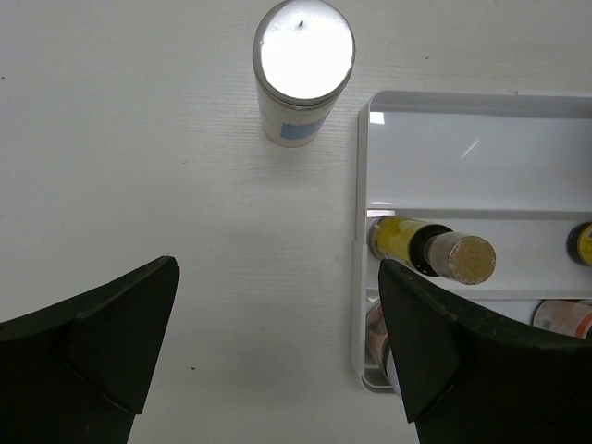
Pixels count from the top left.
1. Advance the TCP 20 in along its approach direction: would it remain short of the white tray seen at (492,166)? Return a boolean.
false
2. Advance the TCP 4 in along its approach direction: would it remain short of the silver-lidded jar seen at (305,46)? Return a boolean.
true
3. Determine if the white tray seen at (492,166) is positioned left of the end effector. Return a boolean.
false
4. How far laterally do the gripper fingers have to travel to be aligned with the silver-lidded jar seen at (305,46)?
0.014 m to the right
